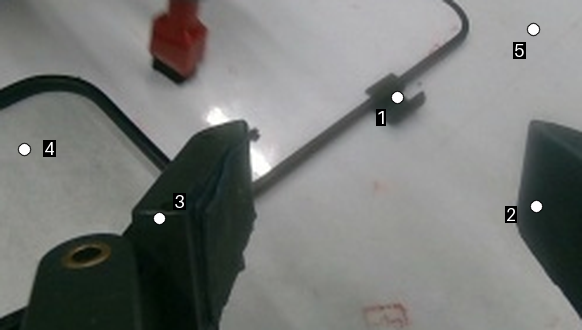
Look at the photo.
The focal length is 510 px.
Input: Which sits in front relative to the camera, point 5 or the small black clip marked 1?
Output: The small black clip marked 1
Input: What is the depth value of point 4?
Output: 17.5 centimetres
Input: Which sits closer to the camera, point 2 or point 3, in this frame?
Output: Point 3
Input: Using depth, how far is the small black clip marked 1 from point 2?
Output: 11.5 centimetres
